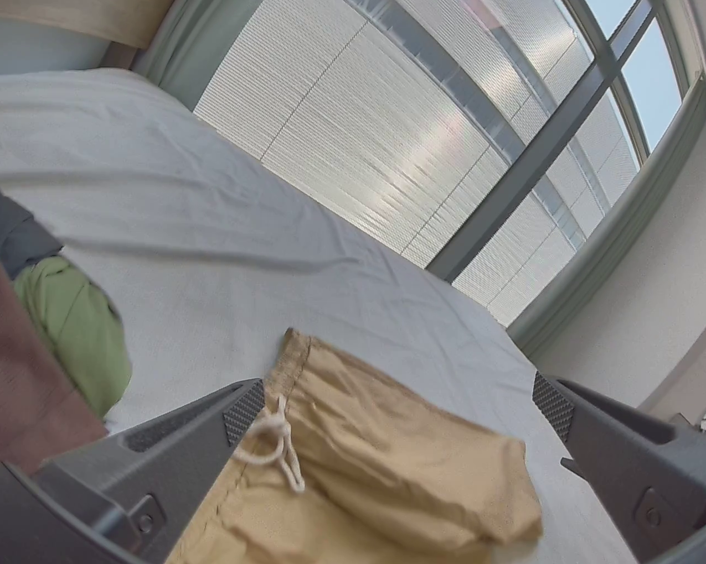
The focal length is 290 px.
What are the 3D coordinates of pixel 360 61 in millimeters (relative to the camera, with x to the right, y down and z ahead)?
(5, -846, 910)

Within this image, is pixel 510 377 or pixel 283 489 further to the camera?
pixel 510 377

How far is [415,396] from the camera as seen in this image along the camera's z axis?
0.45m

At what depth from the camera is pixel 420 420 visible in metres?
0.41

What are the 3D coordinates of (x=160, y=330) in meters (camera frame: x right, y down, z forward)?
(-0.194, 0.053, 0.267)

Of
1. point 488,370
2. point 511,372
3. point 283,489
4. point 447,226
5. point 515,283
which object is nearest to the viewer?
point 283,489

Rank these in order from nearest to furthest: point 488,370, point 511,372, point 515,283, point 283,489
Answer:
point 283,489 < point 488,370 < point 511,372 < point 515,283

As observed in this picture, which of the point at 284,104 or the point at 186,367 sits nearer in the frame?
the point at 186,367

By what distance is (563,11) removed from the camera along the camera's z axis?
822 mm

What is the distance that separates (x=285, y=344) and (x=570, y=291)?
1874mm

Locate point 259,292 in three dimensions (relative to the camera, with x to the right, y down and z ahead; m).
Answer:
(-0.137, 0.017, 0.419)

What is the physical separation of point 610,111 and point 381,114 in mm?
1468

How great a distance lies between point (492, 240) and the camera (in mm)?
1386

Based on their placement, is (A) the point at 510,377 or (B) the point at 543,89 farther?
(B) the point at 543,89

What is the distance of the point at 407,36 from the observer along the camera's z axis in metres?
0.88

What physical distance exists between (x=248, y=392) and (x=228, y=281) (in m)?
0.33

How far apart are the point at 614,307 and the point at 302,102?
87.37 inches

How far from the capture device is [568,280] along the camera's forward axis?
4.918 feet

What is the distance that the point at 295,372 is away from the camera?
32.1cm

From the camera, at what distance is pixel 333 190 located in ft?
3.88

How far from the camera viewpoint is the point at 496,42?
2.997ft

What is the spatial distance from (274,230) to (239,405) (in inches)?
21.85

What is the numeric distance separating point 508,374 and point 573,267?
114.9 cm
